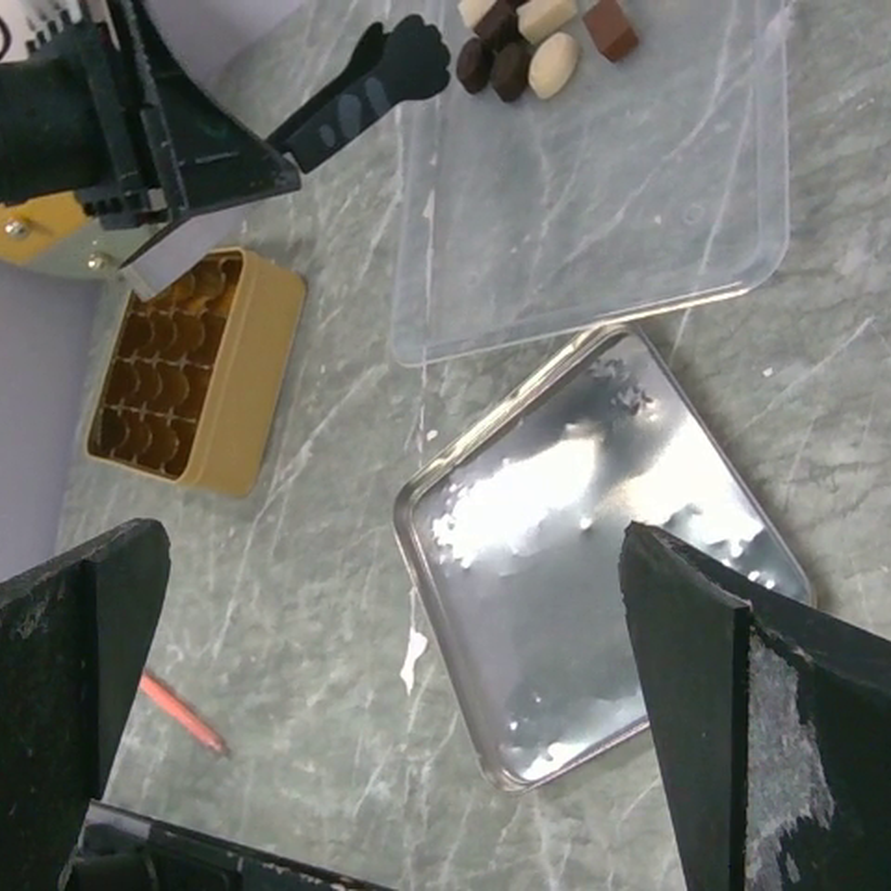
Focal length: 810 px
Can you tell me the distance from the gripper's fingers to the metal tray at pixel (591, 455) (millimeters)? 279
